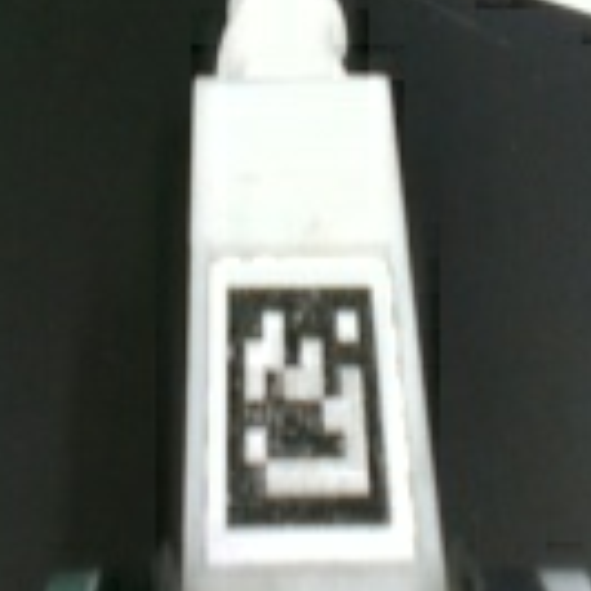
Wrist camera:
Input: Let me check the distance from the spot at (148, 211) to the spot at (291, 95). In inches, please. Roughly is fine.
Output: 2 inches
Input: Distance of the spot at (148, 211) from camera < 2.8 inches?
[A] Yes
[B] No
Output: [B]
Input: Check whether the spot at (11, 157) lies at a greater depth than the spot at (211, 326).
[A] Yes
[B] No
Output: [A]
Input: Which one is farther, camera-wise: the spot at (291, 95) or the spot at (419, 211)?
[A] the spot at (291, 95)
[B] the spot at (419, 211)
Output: [B]
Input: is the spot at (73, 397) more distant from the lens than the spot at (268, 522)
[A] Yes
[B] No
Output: [A]
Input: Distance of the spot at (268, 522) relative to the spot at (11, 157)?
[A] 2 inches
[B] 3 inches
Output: [B]
